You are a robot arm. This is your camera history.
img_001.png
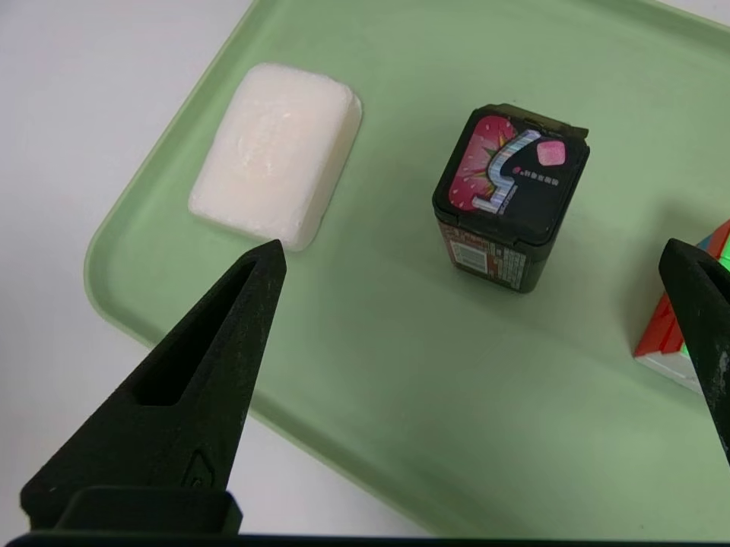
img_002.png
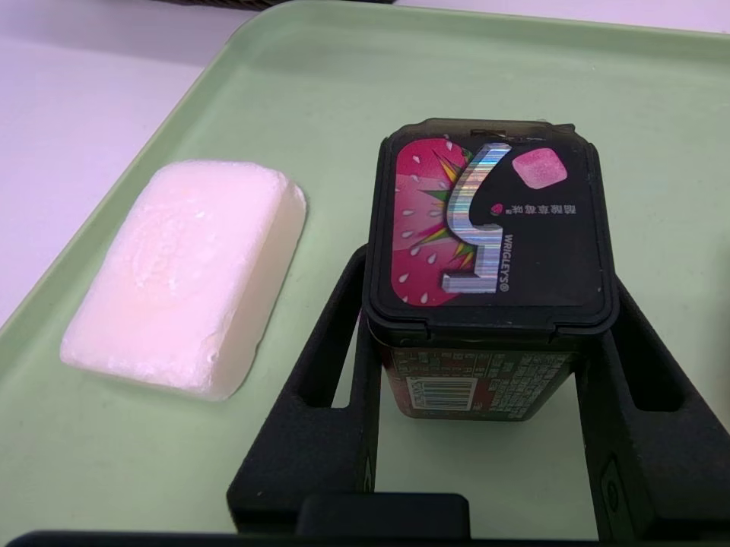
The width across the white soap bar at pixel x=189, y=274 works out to 63 millimeters.
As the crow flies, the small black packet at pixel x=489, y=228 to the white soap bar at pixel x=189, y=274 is 115 millimeters.
